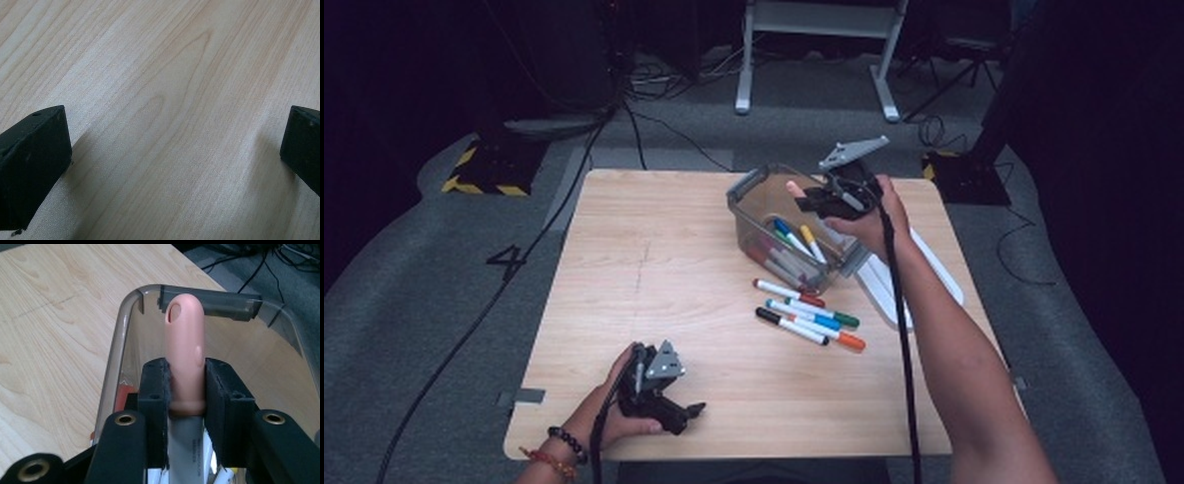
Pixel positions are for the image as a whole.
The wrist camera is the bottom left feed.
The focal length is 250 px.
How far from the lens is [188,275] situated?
1.433 feet

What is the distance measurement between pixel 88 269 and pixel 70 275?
32 mm

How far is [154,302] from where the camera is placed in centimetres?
23.4

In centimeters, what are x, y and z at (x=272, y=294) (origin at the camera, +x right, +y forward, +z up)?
(64.0, 139.7, 39.9)

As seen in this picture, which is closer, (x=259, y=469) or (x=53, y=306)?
(x=259, y=469)

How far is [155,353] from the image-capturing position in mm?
296

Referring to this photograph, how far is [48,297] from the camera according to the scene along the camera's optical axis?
381 millimetres

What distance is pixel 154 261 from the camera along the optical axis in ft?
1.464

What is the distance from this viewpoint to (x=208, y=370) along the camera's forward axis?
3.89 inches

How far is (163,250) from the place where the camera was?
46.7cm

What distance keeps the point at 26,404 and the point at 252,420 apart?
289 mm

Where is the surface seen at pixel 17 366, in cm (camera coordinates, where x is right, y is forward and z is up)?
(-18.0, 31.7, -0.3)

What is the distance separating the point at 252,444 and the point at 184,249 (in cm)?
170.0

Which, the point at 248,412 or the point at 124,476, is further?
the point at 248,412

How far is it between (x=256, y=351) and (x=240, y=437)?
211 millimetres

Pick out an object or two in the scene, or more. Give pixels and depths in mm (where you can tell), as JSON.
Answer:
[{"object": "peach-pink cap", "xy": [184, 338], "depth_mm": 102}, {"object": "clear plastic bin", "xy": [118, 338]}]

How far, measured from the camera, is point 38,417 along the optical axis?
0.286 meters

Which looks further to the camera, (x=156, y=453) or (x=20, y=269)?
(x=20, y=269)
